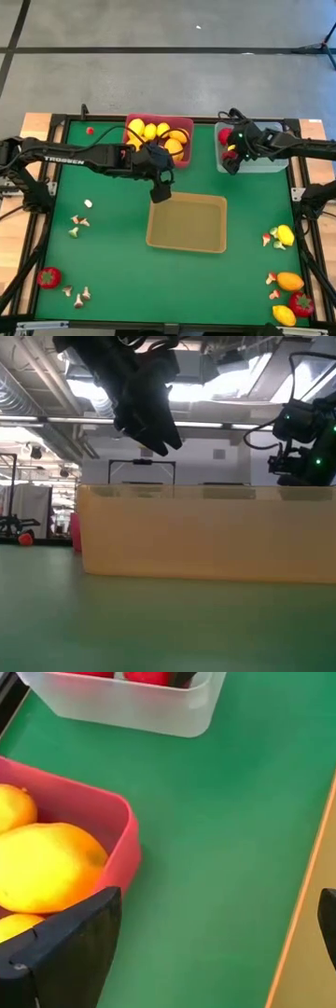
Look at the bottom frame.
| fingertip plane to the lemons @ column 43, row 866 (cm) | 11.2 |
| hand lateral shift for the lemons @ column 43, row 866 (cm; positive means right) | -11.1 |
